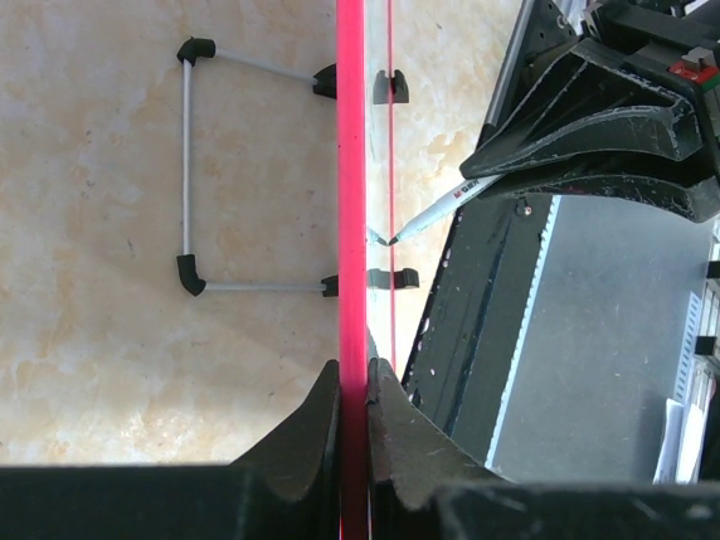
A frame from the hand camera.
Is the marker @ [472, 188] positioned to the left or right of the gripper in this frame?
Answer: right
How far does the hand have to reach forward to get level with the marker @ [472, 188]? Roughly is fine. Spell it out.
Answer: sixteen centimetres
